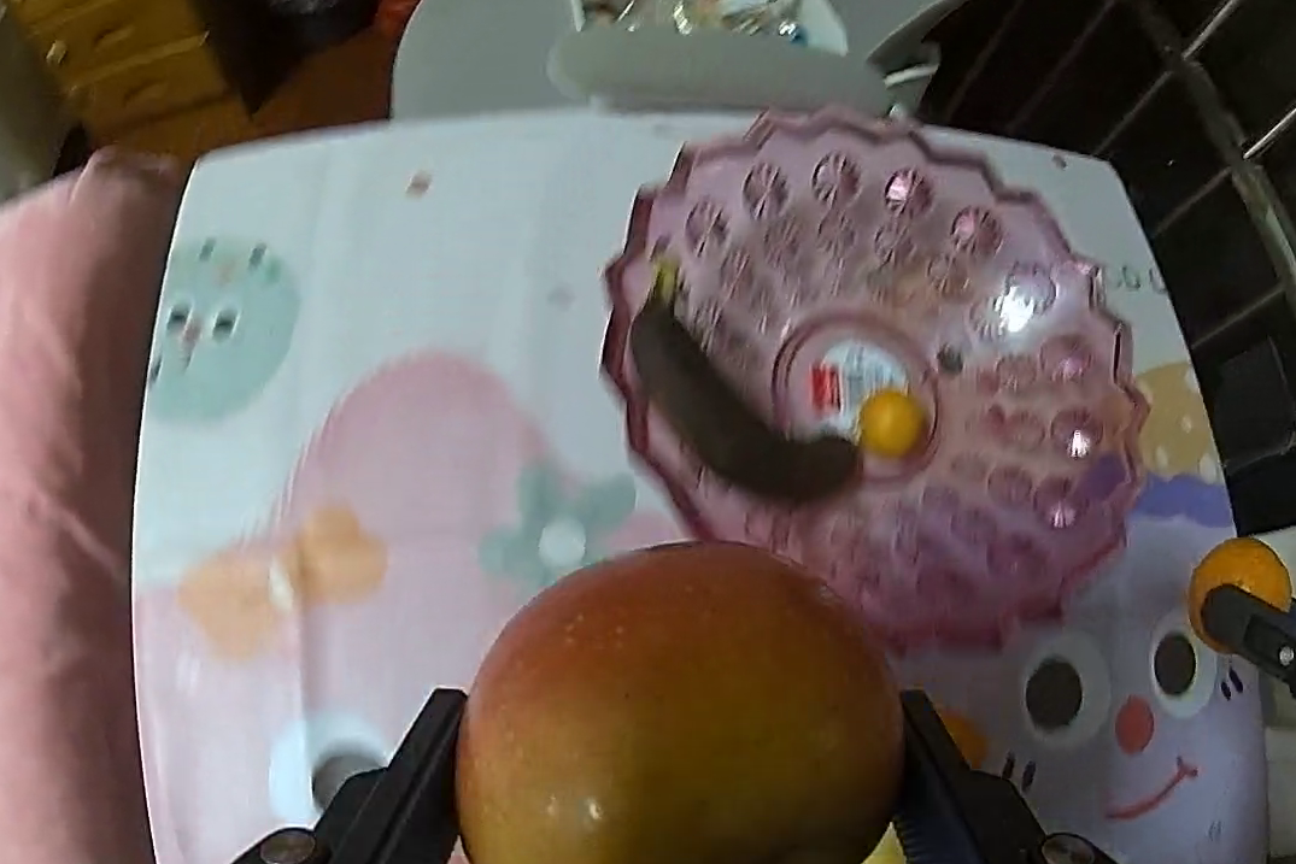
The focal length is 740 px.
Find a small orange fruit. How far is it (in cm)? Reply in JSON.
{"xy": [889, 421], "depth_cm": 34.5}
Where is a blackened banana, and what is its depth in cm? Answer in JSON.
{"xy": [736, 421], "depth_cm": 29.5}
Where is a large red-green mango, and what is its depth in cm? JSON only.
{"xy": [673, 758], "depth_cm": 8.2}
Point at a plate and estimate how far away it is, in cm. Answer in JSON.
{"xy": [914, 204], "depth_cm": 36.9}
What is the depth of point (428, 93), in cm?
62.9
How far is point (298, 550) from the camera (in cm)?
32.4
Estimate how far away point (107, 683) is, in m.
0.46
